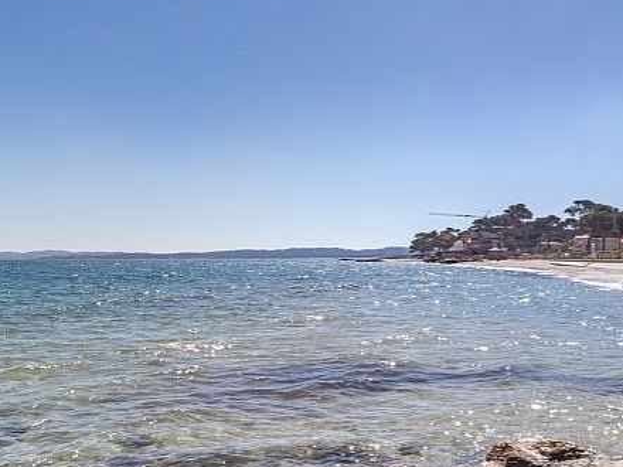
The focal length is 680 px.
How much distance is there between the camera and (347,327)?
76.7 ft

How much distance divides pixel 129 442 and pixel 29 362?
7726mm

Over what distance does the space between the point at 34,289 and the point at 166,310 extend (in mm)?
23399

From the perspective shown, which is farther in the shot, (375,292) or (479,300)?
(375,292)

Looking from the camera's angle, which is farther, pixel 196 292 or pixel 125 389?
pixel 196 292

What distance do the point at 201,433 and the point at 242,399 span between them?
7.04 feet

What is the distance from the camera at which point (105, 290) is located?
49.0 metres

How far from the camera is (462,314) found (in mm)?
29145

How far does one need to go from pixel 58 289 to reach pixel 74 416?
42.5m

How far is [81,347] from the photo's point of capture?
61.0 ft

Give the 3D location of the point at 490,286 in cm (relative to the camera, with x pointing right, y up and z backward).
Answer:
(1624, -486, -6052)

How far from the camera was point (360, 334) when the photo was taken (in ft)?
69.1

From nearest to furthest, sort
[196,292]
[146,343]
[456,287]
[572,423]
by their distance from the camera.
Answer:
[572,423]
[146,343]
[196,292]
[456,287]

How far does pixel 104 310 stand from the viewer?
31531 mm

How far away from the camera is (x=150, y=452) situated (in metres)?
8.78

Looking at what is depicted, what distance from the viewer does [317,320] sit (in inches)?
1022

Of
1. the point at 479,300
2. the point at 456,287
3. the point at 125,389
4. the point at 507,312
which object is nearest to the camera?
the point at 125,389

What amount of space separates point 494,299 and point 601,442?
3319 centimetres

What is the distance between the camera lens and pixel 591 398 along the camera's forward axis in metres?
11.1

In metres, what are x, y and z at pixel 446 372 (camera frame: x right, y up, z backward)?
(2.81, -2.90, -14.00)

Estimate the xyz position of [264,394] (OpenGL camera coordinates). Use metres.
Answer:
(-0.79, -2.79, -12.10)

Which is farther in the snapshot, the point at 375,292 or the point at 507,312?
the point at 375,292

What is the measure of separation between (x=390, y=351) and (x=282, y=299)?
23.2 meters
